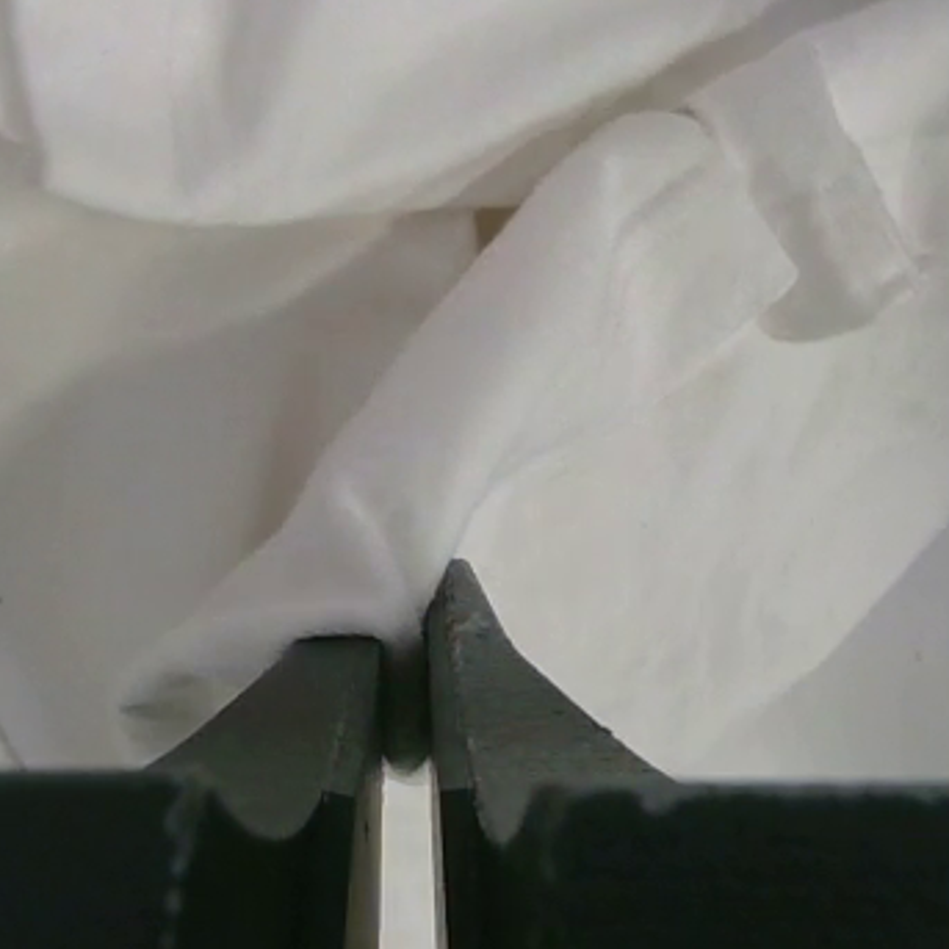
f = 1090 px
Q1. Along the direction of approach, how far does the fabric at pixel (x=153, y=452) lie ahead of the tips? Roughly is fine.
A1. About 1 in

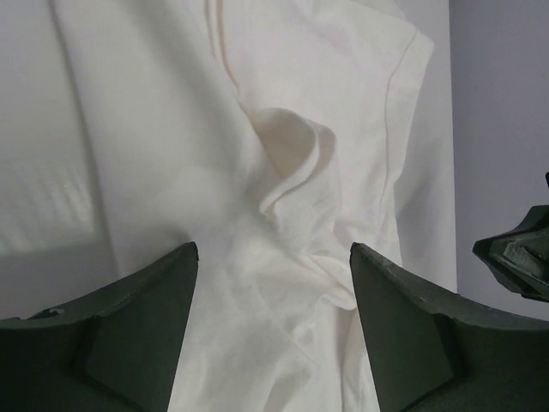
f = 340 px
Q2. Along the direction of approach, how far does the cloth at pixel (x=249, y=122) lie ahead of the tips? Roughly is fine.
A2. About 2 in

